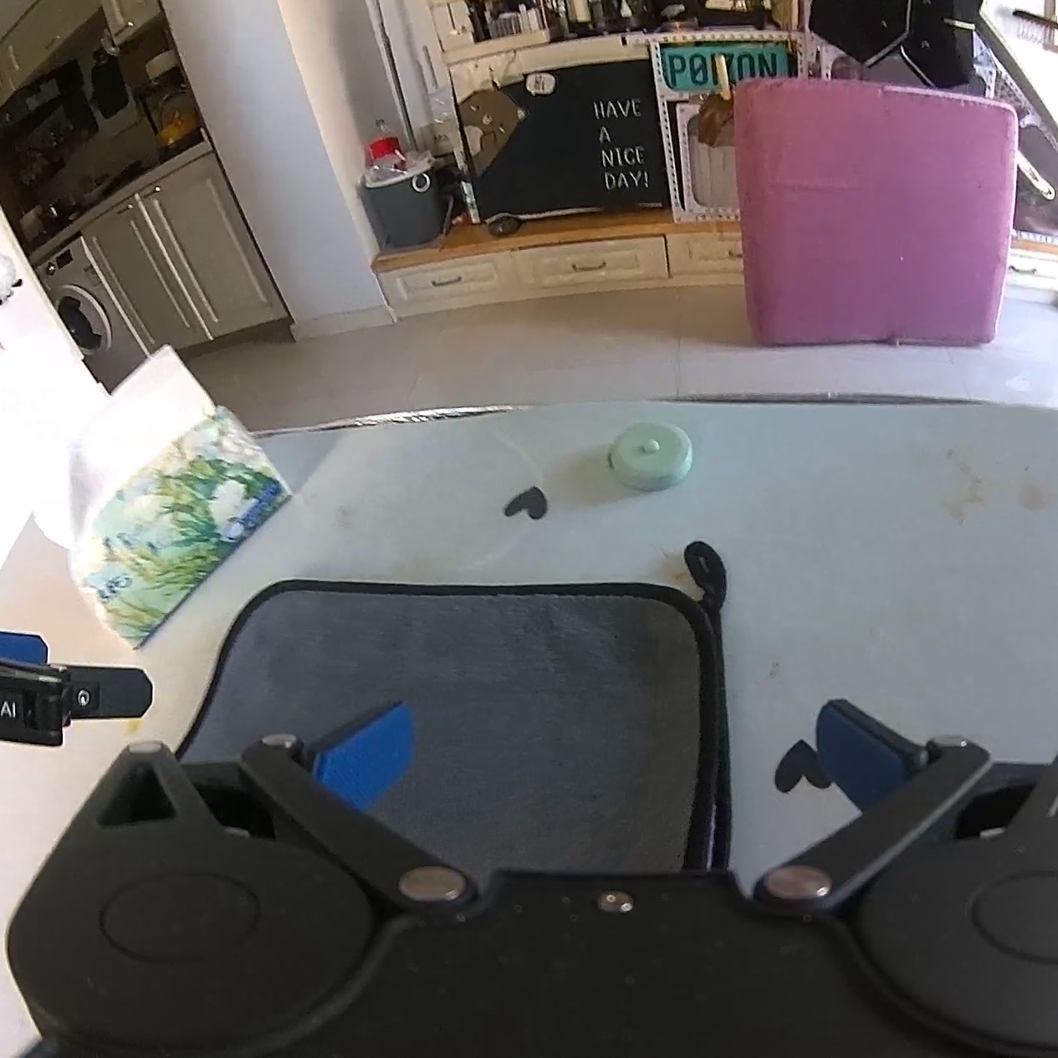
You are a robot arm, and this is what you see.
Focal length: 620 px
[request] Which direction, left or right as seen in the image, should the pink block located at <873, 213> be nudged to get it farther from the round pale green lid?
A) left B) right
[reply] B
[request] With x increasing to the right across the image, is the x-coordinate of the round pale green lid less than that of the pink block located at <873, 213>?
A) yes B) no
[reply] A
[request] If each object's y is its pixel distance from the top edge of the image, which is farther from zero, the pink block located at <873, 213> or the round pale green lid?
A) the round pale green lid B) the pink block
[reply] A
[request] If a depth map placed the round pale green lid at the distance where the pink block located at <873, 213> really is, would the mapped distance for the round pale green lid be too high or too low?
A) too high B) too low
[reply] A
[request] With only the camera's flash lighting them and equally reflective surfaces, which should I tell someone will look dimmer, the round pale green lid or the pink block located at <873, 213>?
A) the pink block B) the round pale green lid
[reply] A
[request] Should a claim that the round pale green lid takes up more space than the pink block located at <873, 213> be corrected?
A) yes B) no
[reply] A
